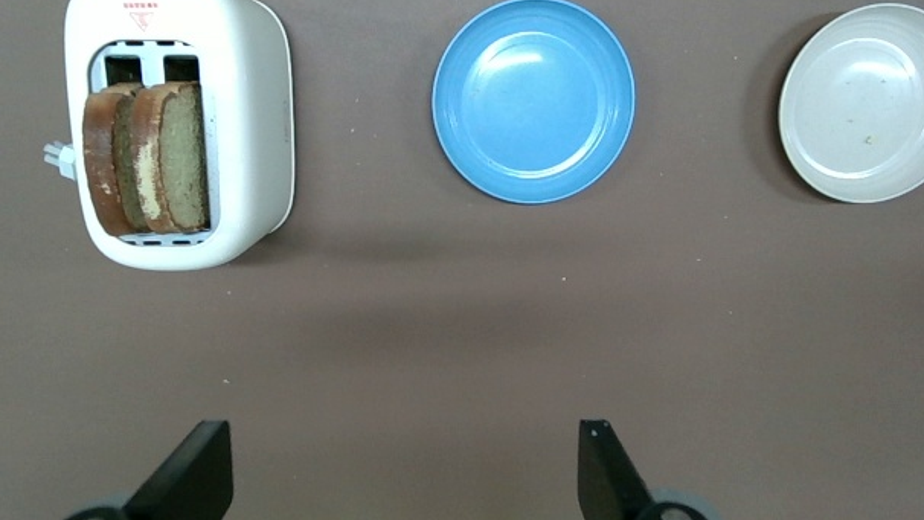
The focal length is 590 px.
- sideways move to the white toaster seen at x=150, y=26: left by 19.8 centimeters
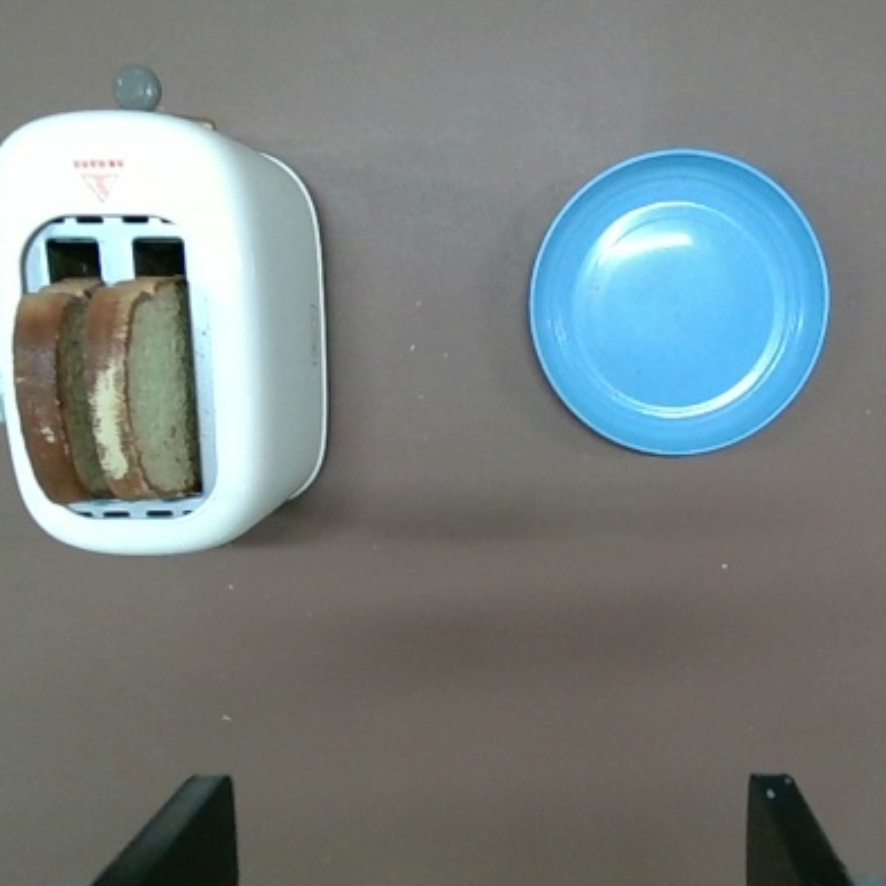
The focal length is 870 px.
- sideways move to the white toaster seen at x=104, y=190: left by 20.3 centimeters
